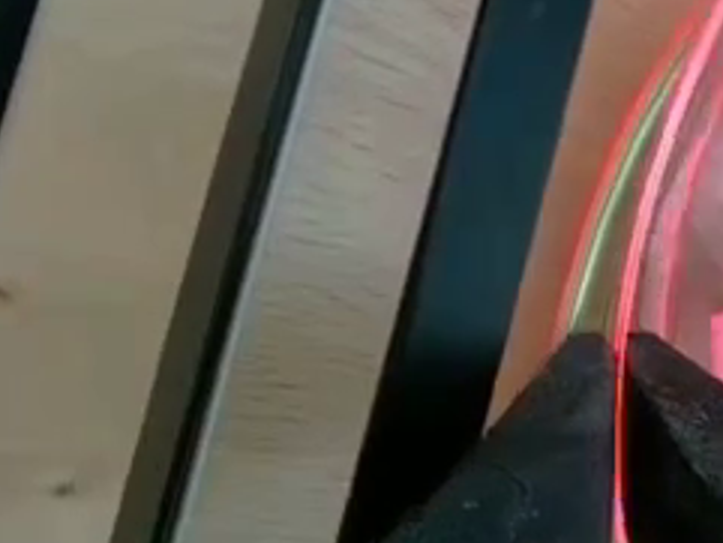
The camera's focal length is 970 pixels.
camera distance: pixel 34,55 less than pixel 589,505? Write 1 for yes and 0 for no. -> 0
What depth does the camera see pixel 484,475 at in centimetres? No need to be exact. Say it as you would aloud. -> Seven centimetres.
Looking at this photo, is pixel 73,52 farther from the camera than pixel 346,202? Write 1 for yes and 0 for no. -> 1
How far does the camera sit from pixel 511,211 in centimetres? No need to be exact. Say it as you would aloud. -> Nine centimetres.
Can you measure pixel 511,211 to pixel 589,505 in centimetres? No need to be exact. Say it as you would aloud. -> Three centimetres.
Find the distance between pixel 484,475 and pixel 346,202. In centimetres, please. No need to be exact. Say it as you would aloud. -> Five centimetres.
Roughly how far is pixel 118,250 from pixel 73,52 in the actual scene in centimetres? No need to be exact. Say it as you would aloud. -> Five centimetres.
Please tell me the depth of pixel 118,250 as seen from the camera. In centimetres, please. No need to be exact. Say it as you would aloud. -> Twenty-four centimetres.
